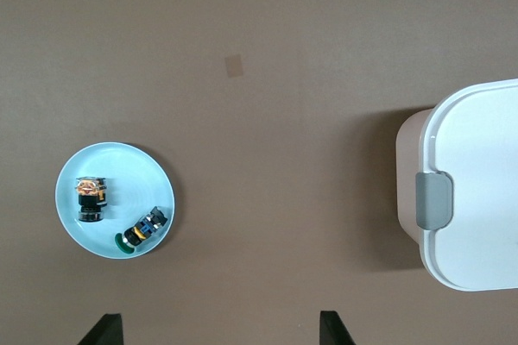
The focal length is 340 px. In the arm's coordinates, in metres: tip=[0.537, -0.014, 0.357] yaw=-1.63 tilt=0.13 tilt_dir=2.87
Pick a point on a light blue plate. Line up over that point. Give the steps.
Light blue plate: at (139, 185)
Where the gripper would land: (244, 183)
Gap right in the picture ≈ -0.164 m
Gap up in the picture ≈ 0.002 m
Picture right, in the arm's axes = (cos(yaw), sin(yaw)) = (cos(-1.63), sin(-1.63)) = (-0.059, -0.998)
Picture up, in the arm's axes = (-sin(yaw), cos(yaw)) = (0.998, -0.059)
Move = gap right * picture right + gap up * picture up = -0.164 * (-0.059, -0.998) + 0.002 * (0.998, -0.059) = (0.012, 0.164) m
Target = tip + move = (0.537, -0.014) + (0.012, 0.164) = (0.549, 0.150) m
Distance to move = sqrt(0.012^2 + 0.164^2) = 0.164 m
Lined up to begin with (within 0.02 m)? 0.164 >= 0.02, so no
